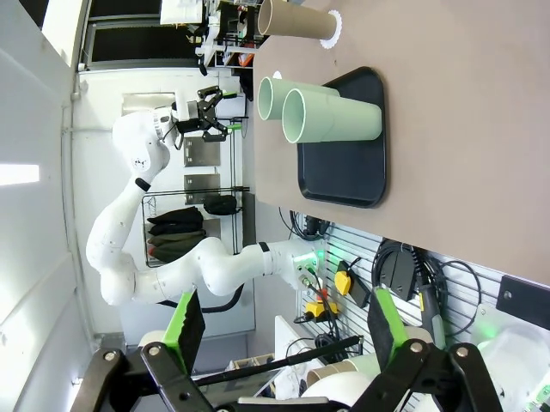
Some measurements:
With the gripper opened to 2 inches, will the cup located at (315, 118) fit between the fingers? True or false? False
How far is the cup located at (315, 118) from where the picture was taken? Answer in a sentence. I'd say 17.5 inches.
What depth does the camera see the black tray at? Answer in a sentence. Its depth is about 25.7 inches.
